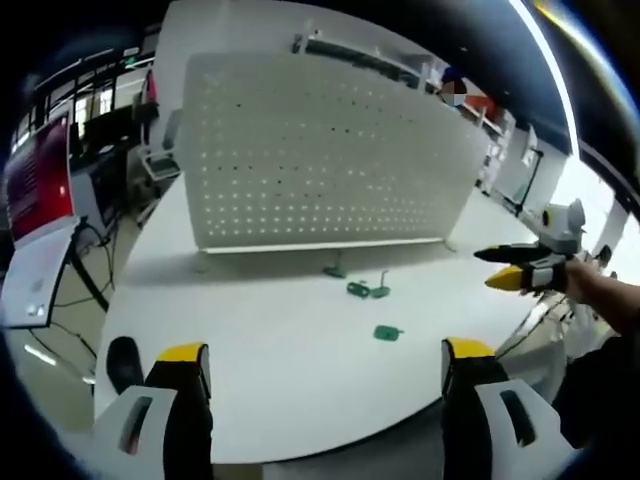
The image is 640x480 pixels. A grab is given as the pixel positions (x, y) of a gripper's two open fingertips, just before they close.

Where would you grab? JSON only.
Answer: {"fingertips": [[350, 301], [355, 280]]}

